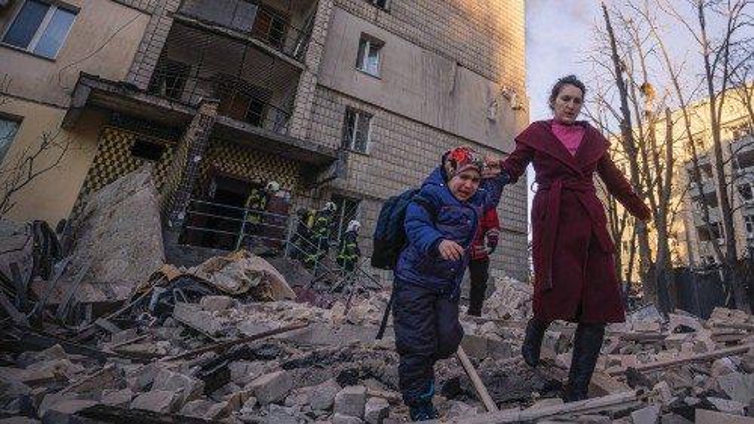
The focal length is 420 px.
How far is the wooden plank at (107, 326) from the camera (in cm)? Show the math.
Endpoints: (96, 319), (118, 332)
Real span ≈ 27.9 cm
Span in the image = √((118 − 96)² + (332 − 319)²) = 26 px
Depth = focal length × real span / span in the image = 420 × 27.9 / 26 = 450.7 cm
